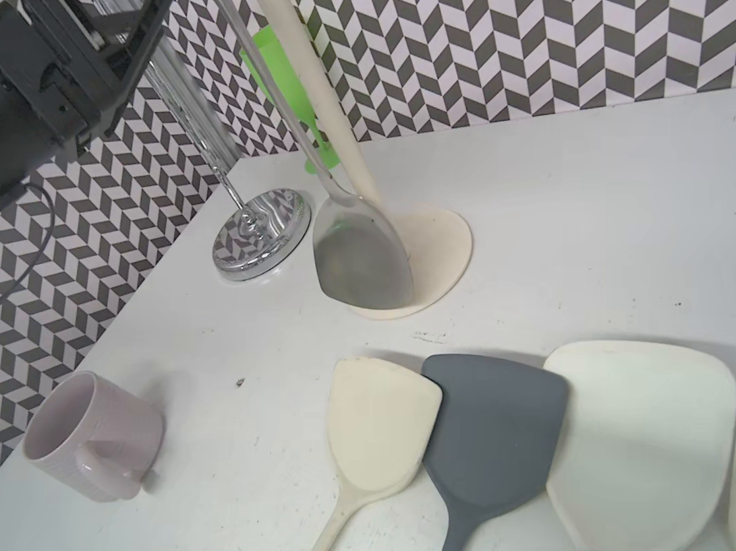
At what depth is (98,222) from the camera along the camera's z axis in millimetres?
668

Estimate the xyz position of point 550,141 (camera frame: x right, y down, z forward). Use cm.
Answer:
(18.4, -12.7, 51.1)

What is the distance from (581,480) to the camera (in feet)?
0.872

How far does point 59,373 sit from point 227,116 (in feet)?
1.561

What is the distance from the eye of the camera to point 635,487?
25.3 cm

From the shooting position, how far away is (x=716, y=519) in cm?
24.3

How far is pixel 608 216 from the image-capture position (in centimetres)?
41.7

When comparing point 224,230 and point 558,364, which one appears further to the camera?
point 224,230

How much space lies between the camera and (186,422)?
426mm

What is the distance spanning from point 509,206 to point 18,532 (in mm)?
595

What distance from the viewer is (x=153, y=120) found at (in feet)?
2.425

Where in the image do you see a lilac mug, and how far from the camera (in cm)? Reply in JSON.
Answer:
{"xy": [92, 436], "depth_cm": 36.5}

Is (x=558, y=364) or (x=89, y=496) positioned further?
(x=89, y=496)

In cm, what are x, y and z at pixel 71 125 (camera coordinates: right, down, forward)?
(-14.0, -6.6, 20.3)

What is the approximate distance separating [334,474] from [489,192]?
30.7 centimetres

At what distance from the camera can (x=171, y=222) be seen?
773 mm

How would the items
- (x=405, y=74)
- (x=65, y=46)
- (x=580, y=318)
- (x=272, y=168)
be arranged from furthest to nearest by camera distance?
1. (x=272, y=168)
2. (x=405, y=74)
3. (x=580, y=318)
4. (x=65, y=46)

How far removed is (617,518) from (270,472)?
0.781 ft
